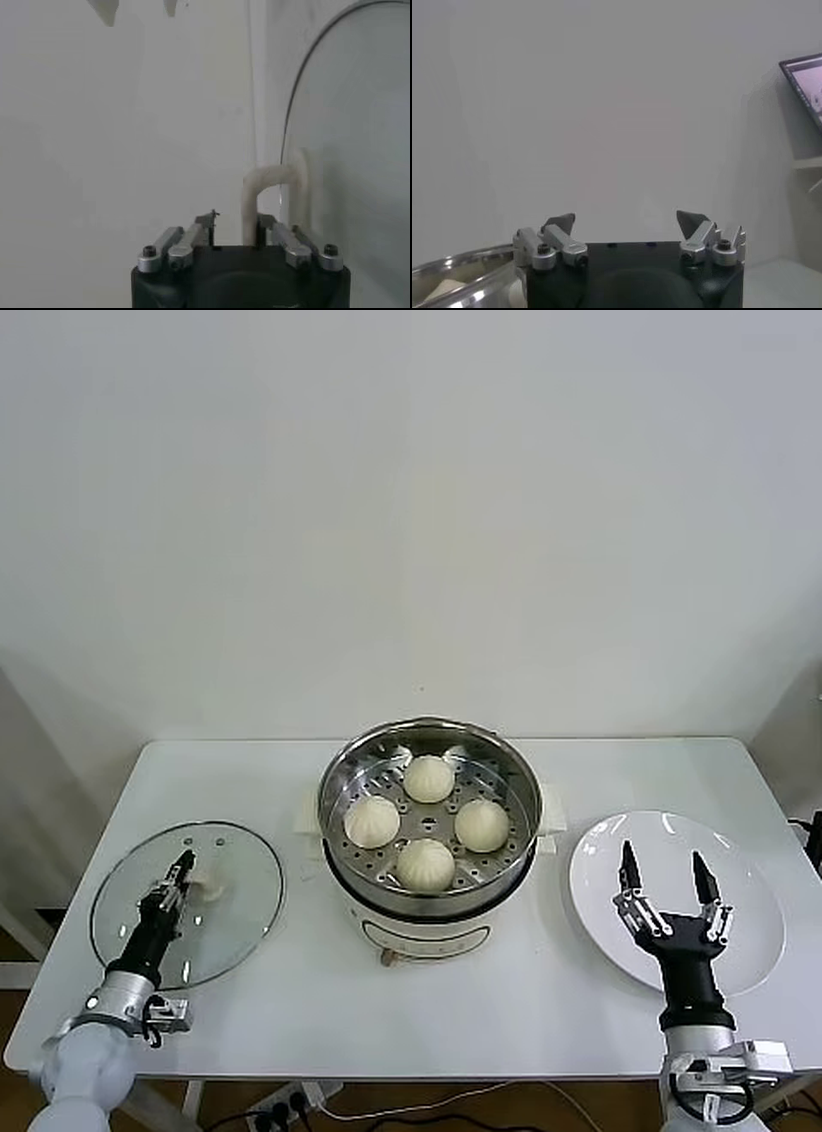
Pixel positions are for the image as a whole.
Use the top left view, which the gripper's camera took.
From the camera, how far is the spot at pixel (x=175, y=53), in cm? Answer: 53.8cm.
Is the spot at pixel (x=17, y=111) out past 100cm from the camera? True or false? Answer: False.
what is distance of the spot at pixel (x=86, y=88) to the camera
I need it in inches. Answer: 20.6in.
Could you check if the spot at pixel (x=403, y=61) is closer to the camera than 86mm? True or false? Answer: False.
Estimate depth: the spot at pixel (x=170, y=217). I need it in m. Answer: 0.532m.
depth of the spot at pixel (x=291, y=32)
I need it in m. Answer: 0.304m.
